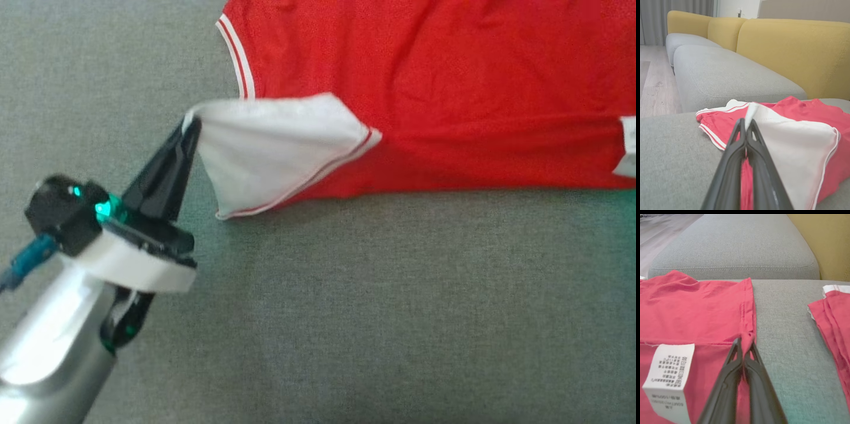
- Estimate how far from the lens point (799,395) is.
- Point (799,395) sits about 12.5 cm away.
- What's the spatial distance between point (799,395) and point (667,261)?
- Somewhere around 49.0 cm.
- Out of point (667,261) and point (735,334), which is closer in?
- Looks like point (735,334).
- Point (748,310) or point (692,250), which one's closer?
- Point (748,310) is the nearer one.
- Please tell me the depth of point (798,302) as seen from the camera.
- Looks like 22.9 cm.
- Where along the depth axis is point (680,247), counting from the camera?
- 47.9 cm, roughly.
